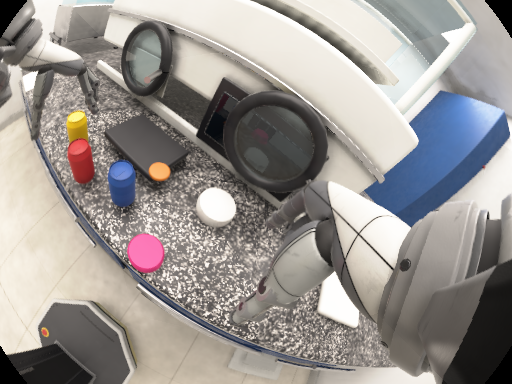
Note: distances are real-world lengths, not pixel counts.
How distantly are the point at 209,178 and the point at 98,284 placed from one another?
1.031 m

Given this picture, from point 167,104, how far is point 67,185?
1.617 feet

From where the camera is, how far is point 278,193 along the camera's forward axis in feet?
1.744

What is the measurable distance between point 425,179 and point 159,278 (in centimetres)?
181.7

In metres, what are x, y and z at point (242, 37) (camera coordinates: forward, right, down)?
(0.320, -0.032, -0.372)

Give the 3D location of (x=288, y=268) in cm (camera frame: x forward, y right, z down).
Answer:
(8.5, 1.7, 3.9)

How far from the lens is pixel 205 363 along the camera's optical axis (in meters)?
0.736

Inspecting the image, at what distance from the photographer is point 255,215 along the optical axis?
0.522 m

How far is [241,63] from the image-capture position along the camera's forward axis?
35.1 centimetres

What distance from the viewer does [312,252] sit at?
7.8 cm

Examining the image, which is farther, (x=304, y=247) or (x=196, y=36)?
(x=196, y=36)

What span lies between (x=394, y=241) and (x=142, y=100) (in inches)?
29.76

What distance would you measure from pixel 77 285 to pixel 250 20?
147.0 cm

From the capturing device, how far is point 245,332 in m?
0.305

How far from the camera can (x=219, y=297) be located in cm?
33.1

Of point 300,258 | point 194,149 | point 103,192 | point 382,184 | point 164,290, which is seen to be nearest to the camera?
point 300,258

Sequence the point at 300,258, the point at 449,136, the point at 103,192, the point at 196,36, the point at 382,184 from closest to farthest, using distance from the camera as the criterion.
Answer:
the point at 300,258 < the point at 103,192 < the point at 196,36 < the point at 449,136 < the point at 382,184

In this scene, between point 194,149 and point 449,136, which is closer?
point 194,149

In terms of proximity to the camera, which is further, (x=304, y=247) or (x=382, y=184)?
(x=382, y=184)

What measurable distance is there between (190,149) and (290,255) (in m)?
0.529

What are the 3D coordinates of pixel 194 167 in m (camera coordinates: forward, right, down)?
(0.502, -0.180, -0.072)

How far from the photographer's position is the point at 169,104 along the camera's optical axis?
0.610m

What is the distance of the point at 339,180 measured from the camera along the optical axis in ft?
1.486
